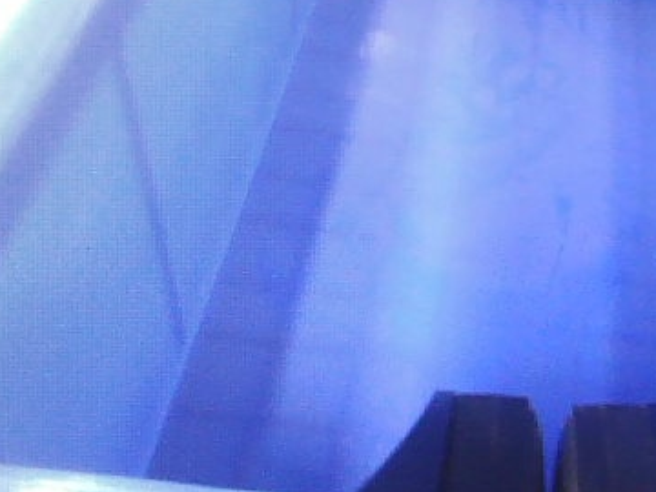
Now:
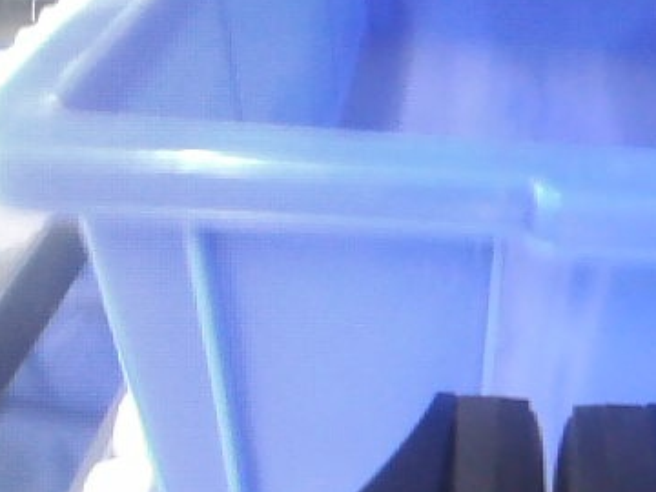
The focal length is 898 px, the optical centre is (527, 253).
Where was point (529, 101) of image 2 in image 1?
[513, 62]
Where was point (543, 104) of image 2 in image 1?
[529, 69]
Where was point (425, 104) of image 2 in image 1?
[394, 58]
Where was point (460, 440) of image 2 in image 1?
on the gripper
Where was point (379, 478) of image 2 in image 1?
on the gripper
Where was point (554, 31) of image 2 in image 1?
out of view
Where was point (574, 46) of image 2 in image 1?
out of view
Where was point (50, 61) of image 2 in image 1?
out of view
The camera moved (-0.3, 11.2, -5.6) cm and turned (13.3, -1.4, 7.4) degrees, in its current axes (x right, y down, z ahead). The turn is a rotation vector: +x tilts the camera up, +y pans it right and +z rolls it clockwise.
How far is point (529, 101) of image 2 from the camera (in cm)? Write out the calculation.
Same point in image 1: (513, 62)
Lens distortion: small
Without the rotation = (513, 62) rotated by (-13.3, 1.4, -7.4) degrees = (524, 275)
Shift in y = 275 − 101 = 174 px
Pixels from centre = 275 − 253 = 22 px
Depth = (focal length × move down − pixels from centre × move ahead) / shift = (898 × 11.2 − 22 × (-5.6)) / 174 = (10057.6 − (-123.2)) / 174 = 10180.8 / 174 = 58.5 cm
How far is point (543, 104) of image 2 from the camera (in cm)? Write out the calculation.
Same point in image 1: (529, 69)
Lens distortion: small
Without the rotation = (529, 69) rotated by (-13.3, 1.4, -7.4) degrees = (541, 279)
Shift in y = 279 − 104 = 175 px
Pixels from centre = 279 − 253 = 26 px
Depth = (focal length × move down − pixels from centre × move ahead) / shift = (898 × 11.2 − 26 × (-5.6)) / 175 = (10057.6 − (-145.6)) / 175 = 10203.2 / 175 = 58.3 cm
